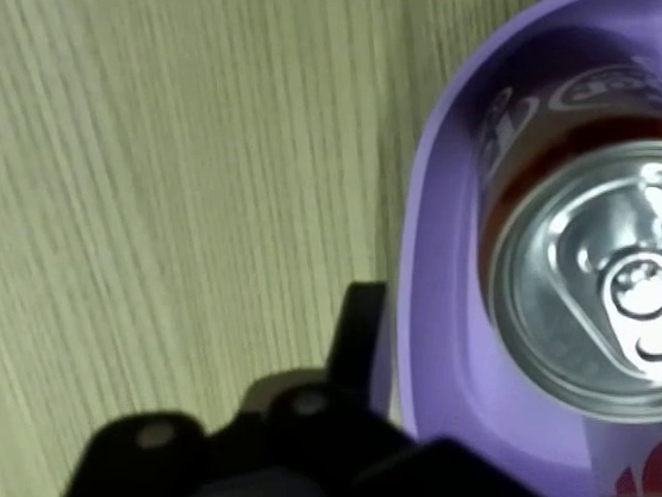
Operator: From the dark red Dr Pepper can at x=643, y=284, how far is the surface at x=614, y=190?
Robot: 1.8 cm
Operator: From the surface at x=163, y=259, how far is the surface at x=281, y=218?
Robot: 4.0 cm
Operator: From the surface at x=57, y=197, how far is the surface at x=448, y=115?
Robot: 12.5 cm
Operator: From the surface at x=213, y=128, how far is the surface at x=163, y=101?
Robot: 1.6 cm
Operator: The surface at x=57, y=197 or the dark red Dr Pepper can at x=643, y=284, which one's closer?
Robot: the dark red Dr Pepper can at x=643, y=284
